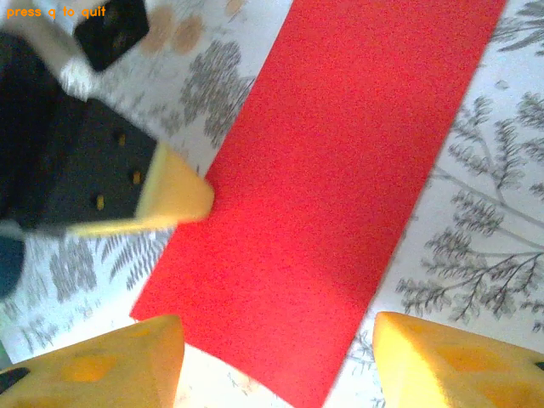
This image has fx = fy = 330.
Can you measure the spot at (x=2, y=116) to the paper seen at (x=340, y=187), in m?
0.136 meters

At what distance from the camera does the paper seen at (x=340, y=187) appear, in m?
0.156 meters

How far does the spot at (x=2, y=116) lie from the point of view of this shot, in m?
0.117 meters

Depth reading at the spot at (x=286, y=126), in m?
0.177 meters

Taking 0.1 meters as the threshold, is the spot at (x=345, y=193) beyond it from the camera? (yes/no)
yes

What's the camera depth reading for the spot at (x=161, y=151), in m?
0.141 meters

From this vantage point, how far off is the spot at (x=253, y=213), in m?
0.178 meters

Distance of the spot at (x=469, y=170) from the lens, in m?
0.128 meters

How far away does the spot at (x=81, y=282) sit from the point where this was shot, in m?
0.261 meters

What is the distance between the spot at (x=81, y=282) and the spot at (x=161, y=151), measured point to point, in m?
0.180 meters

